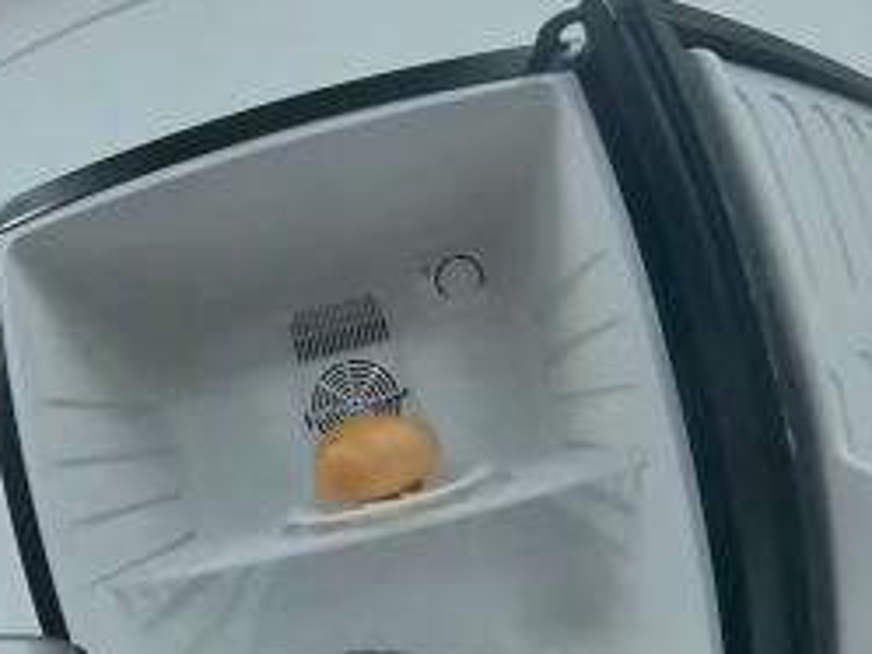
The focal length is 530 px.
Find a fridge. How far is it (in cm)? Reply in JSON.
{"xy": [194, 281], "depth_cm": 43.2}
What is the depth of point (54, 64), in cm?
97.4
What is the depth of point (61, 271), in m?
0.33
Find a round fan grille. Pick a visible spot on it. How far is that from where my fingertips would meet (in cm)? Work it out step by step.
Where the fingertips would meet: pixel (358, 644), depth ≈ 10.7 cm
Round fan grille: pixel (355, 400), depth ≈ 47.4 cm
Ahead = object depth - fingertip depth = 47.4 - 10.7 = 36.7 cm
Right of the fingertips ≈ -2.5 cm
Down from the fingertips ≈ -5.0 cm
Total distance = sqrt(ahead^2 + right^2 + down^2) = sqrt(36.7^2 + (-2.5)^2 + (-5.0)^2) = 37.1 cm
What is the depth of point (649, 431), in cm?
29.1
